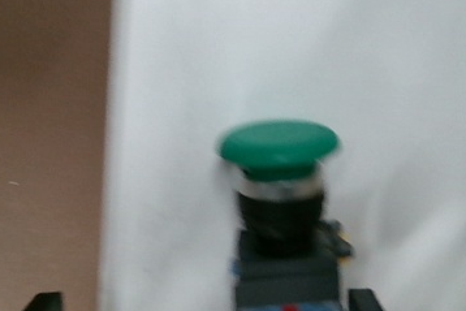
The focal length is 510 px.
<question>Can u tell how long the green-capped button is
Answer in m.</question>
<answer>Approximately 0.044 m</answer>
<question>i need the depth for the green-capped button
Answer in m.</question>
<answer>Approximately 0.181 m</answer>
